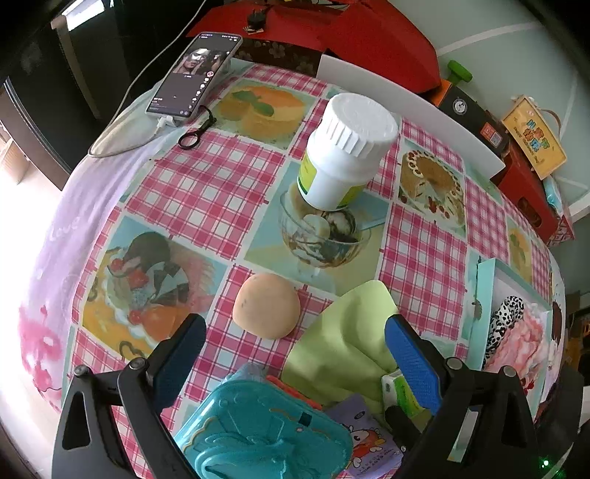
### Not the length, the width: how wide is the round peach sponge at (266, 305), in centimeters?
~4.9 centimeters

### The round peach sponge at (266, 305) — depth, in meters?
~0.160 meters

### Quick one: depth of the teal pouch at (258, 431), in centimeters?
~7.6 centimeters

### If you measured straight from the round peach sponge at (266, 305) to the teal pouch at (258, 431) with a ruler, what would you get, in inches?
~3.7 inches

